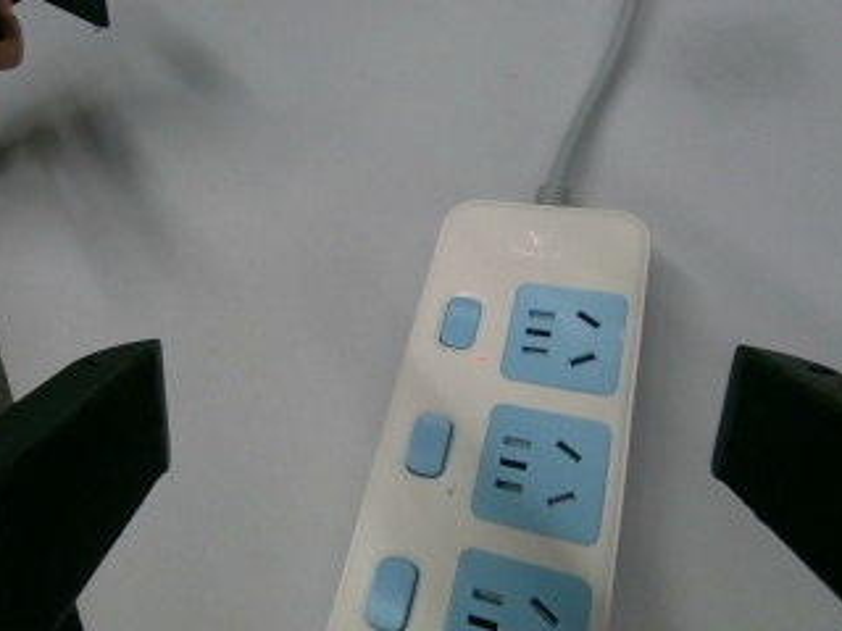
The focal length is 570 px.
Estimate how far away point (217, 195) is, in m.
0.289
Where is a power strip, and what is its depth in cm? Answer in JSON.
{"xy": [485, 545], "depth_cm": 15.5}
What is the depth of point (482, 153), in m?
0.257
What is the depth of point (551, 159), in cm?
24.6
